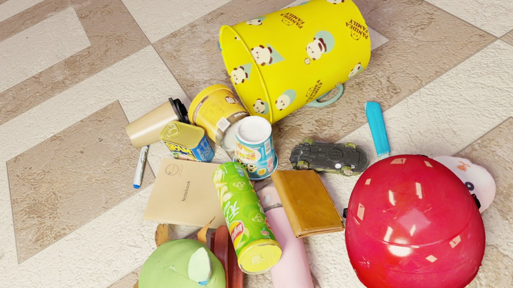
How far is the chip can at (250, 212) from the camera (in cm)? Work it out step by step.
Opposite edges: (222, 163), (266, 271)
Real size across the view ≈ 20.7 cm
Apparent size = √((266 − 222)² + (271 − 163)²) = 117 px
Focal length ≈ 370 px
Depth = focal length × real size / apparent size = 370 × 20.7 / 117 = 65.5 cm
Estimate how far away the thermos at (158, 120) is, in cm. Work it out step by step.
Opposite edges: (129, 139), (185, 107)
Real size across the view ≈ 15.2 cm
Apparent size = √((185 − 129)² + (139 − 107)²) = 64 px
Depth = focal length × real size / apparent size = 370 × 15.2 / 64 = 87.9 cm
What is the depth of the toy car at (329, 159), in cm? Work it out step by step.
Opposite edges: (291, 152), (369, 161)
Real size across the view ≈ 15.8 cm
Apparent size = √((369 − 291)² + (161 − 152)²) = 79 px
Depth = focal length × real size / apparent size = 370 × 15.8 / 79 = 74.0 cm
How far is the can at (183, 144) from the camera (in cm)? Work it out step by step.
Opposite edges: (159, 138), (211, 146)
Real size across the view ≈ 11.6 cm
Apparent size = √((211 − 159)² + (146 − 138)²) = 53 px
Depth = focal length × real size / apparent size = 370 × 11.6 / 53 = 81.0 cm
